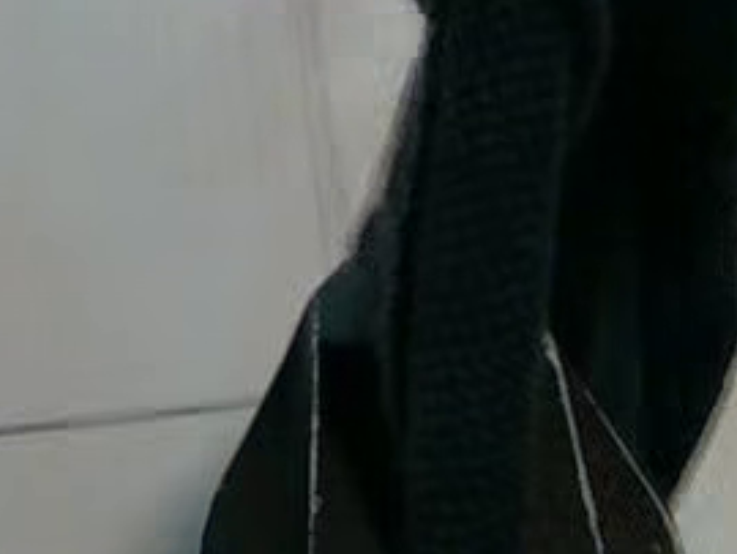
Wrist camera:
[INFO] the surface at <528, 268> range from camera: 2.7 inches.
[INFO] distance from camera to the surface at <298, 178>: 32.2 inches.
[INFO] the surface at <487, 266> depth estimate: 2.7 inches.
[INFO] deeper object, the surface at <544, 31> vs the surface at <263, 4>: The surface at <263, 4>.
